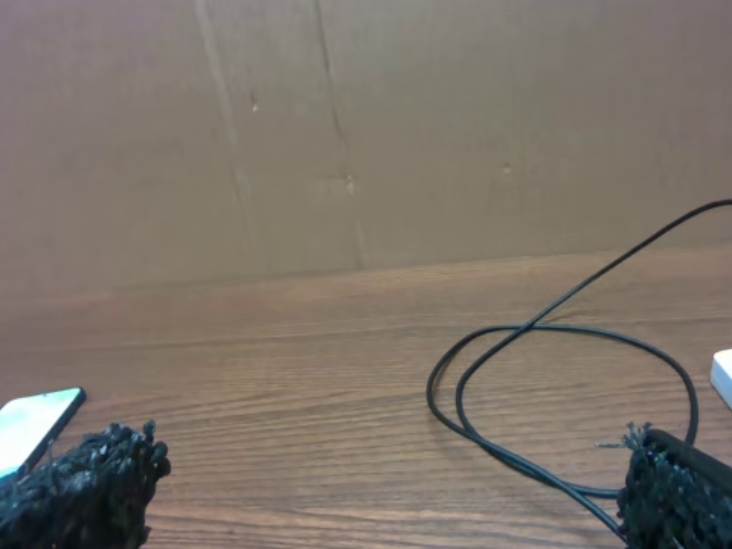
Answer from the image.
Is the point at <139, 426> at less than 100 centimeters from the camera? -> yes
Which is further off, the point at <12, 249> or the point at <54, 98>? -> the point at <12, 249>
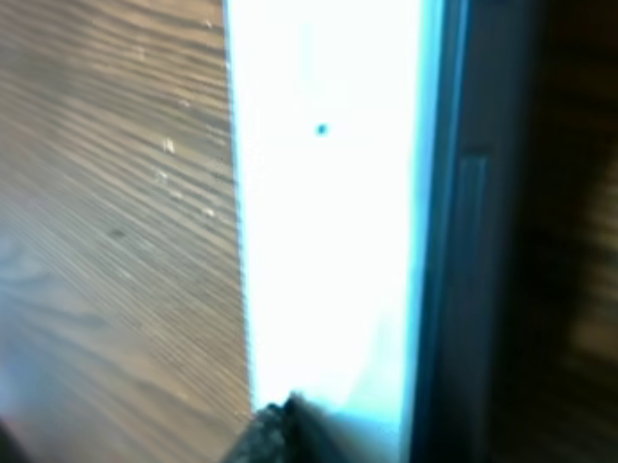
Is the point at <323, 168> at less than 4.3 centimeters from the camera? -> no
Which is further off, the point at <54, 121> or the point at <353, 130>? -> the point at <54, 121>
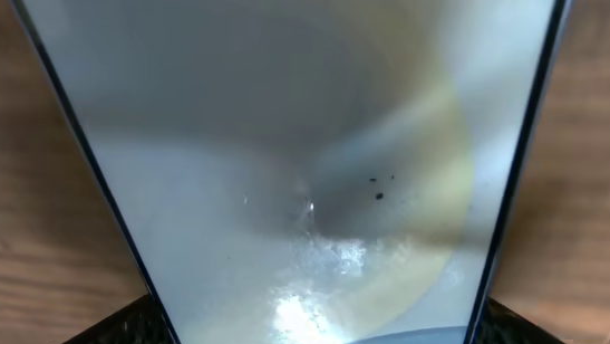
Is the point at <487, 217> at less than 5 centimeters from the camera? -> no
Which is further off, the point at <28, 308> or the point at <201, 289>? -> the point at <28, 308>
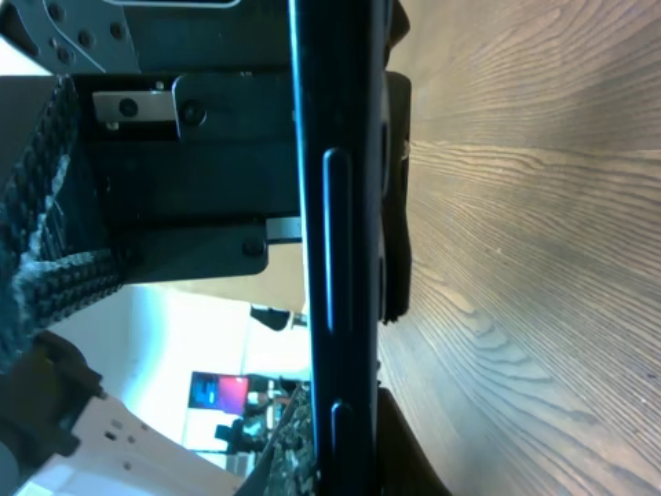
Is the point at <3, 422> at less than 12 centimeters from the camera? -> no
Which is further off, the point at <427, 94> or the point at <10, 462>? -> the point at <427, 94>
